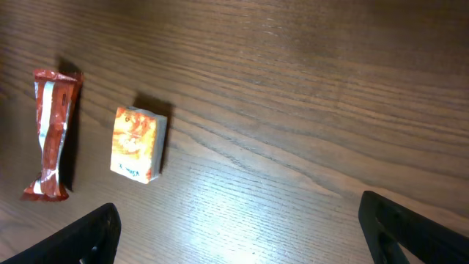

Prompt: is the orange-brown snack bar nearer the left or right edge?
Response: left

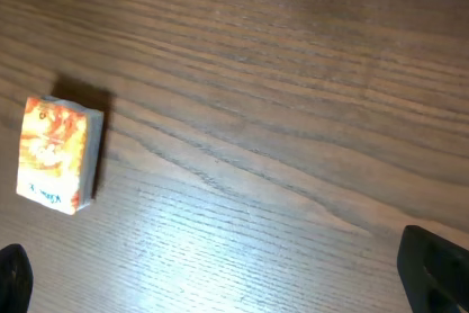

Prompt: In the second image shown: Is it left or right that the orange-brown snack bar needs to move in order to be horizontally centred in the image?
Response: right

